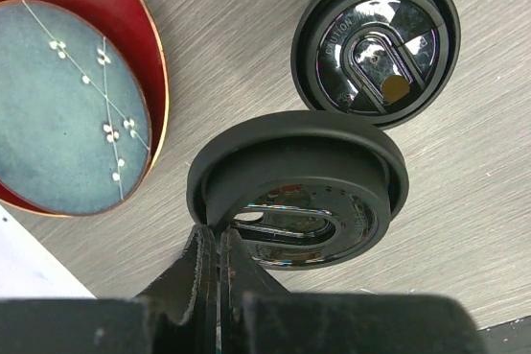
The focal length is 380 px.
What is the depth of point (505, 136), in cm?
31.5
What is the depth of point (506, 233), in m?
0.354
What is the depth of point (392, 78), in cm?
20.3
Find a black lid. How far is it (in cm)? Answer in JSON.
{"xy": [376, 43], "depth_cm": 19.5}
